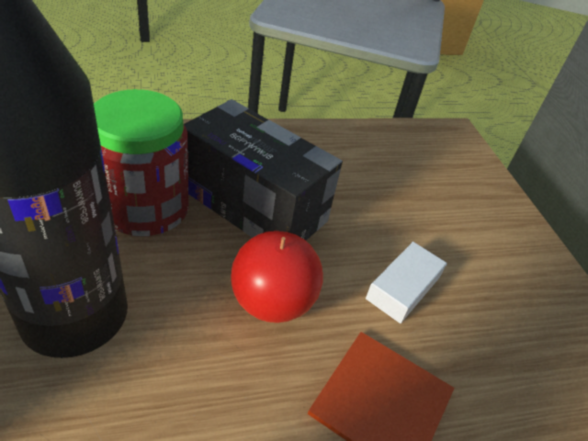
If I drew a straight line from the box at column 405, row 281 to the jar at column 144, row 160, how long would it be? Roughly is fine. Spell it out.
twenty-three centimetres
How far does the box at column 405, row 281 lie from the point of view of this shot? Roughly is fine. Spell it out.
forty-one centimetres
Compute the depth of the surface at column 113, row 282 in camera coordinates. Roughly is fine. Spell it out.
thirty-four centimetres
